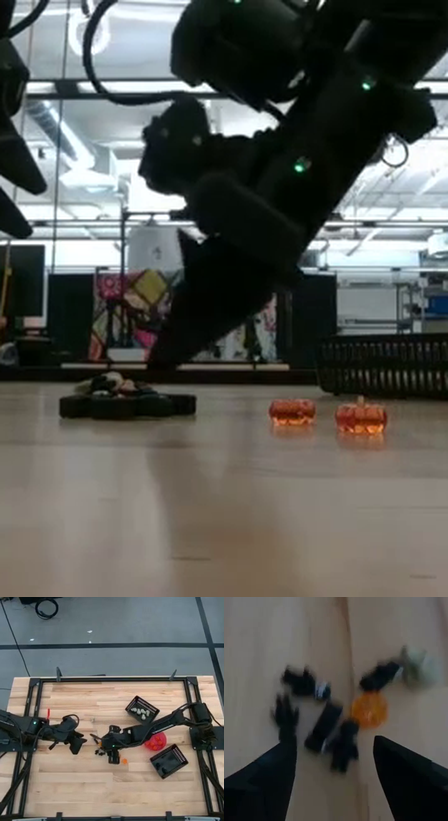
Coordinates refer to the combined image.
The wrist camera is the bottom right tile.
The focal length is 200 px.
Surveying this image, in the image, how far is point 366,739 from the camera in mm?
140

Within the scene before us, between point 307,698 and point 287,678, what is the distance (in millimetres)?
19

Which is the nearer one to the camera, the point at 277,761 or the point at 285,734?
the point at 277,761

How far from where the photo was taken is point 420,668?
0.465 feet

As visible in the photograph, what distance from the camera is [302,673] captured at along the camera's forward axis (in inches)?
5.36

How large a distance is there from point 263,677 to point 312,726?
0.050 m

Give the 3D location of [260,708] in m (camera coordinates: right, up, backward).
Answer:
(-0.052, 0.000, -0.135)

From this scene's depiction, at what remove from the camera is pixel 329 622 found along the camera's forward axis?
16.2cm

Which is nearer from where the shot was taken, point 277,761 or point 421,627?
point 277,761

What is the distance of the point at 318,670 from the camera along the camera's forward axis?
149 mm

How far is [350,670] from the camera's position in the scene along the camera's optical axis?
0.153m

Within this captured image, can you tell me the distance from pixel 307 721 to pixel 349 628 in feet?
0.268

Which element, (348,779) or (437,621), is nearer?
(348,779)

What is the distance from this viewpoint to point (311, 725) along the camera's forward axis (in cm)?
13.7

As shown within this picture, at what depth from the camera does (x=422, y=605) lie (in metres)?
0.178

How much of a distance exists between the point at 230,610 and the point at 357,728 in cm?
13.5

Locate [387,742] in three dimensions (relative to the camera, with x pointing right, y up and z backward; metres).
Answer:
(0.024, -0.016, -0.099)
